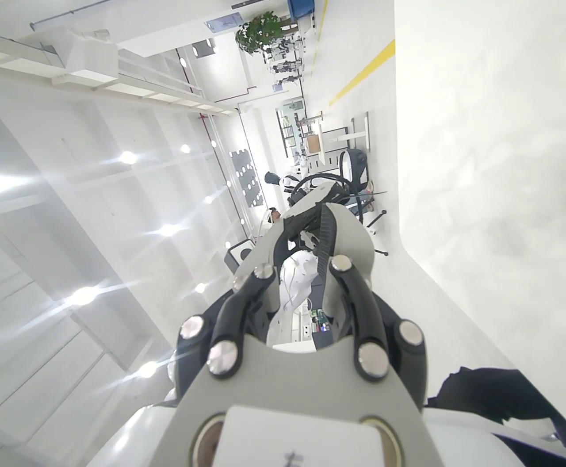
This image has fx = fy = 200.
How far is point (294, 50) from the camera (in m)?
5.298
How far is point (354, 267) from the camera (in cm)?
8.7
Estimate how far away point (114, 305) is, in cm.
371.7
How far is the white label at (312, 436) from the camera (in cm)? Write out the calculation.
True span: about 3.9 cm
Edges: (220, 436), (380, 436)
Span in pixels = 380 - 220 = 160 px
Distance = focal length * true span / span in pixels = 200 * 3.9 / 160 = 4.9 cm
